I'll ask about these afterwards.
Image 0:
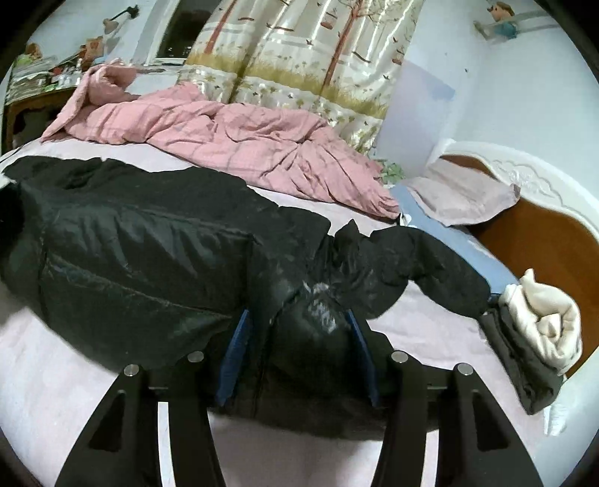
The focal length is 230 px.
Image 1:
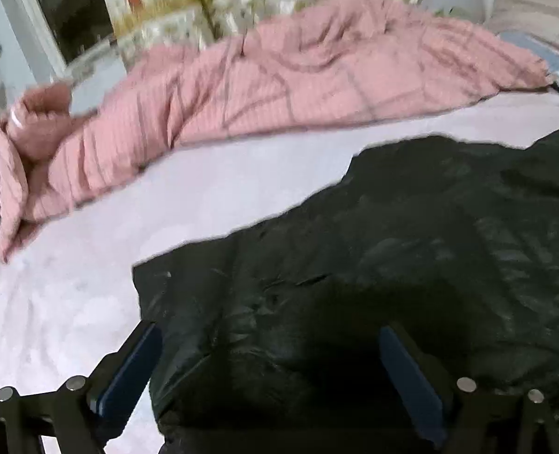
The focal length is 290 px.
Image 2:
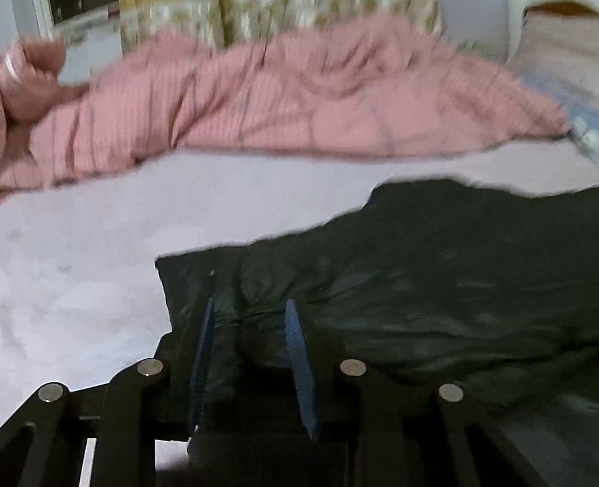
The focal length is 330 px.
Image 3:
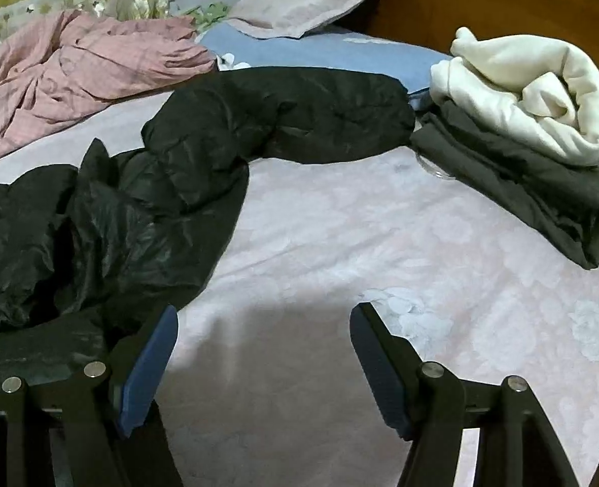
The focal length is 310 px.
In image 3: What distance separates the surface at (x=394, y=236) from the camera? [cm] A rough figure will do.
25

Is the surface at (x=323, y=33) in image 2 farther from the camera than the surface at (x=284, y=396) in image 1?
Yes.

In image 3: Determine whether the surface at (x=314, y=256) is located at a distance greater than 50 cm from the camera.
No.

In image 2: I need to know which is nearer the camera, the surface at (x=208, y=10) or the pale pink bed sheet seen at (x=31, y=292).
pale pink bed sheet seen at (x=31, y=292)

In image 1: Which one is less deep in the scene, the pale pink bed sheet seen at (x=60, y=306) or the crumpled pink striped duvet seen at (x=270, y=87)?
pale pink bed sheet

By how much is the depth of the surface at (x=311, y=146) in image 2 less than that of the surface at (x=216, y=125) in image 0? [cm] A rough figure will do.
16

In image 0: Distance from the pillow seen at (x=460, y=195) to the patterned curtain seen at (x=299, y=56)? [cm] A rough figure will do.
100

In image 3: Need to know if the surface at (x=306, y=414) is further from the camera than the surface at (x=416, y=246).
No.

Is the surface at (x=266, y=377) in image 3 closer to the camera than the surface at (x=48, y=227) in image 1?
Yes.

